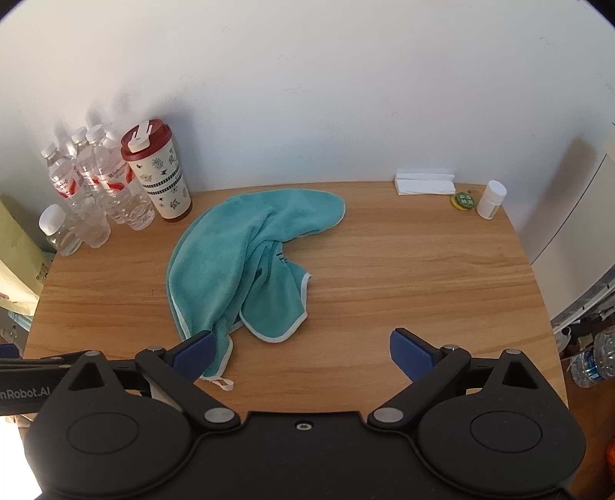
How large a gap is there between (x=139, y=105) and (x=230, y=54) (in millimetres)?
179

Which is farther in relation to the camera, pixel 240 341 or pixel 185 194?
pixel 185 194

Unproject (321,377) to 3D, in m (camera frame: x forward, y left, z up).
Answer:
(0.353, -0.015, -0.142)

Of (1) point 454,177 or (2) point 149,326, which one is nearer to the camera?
(2) point 149,326

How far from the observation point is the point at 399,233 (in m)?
0.467

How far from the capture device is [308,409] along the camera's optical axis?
0.331 meters

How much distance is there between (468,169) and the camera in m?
0.496

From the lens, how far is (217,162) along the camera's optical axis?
18.95 inches

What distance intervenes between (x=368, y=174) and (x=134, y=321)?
19.48 inches

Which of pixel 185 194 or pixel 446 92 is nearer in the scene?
pixel 446 92

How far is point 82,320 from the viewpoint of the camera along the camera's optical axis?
401 millimetres

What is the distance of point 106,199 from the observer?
0.447m

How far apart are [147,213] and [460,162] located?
62.7 cm

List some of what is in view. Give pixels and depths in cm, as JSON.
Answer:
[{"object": "towel", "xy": [246, 262], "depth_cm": 39.0}, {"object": "white vial", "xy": [489, 200], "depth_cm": 45.0}]

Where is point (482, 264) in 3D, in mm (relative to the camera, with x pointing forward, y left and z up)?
(429, -297, 5)

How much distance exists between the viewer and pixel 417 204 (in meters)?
0.506

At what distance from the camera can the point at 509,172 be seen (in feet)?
1.593

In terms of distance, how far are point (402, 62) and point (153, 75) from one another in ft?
1.213
